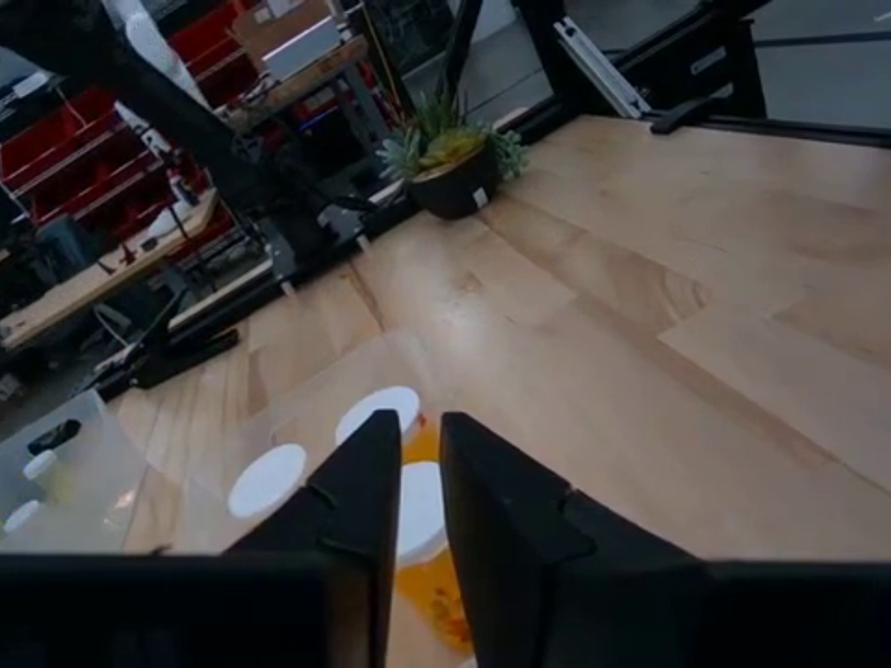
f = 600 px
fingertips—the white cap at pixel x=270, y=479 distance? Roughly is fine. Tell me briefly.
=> That's about 198 millimeters.
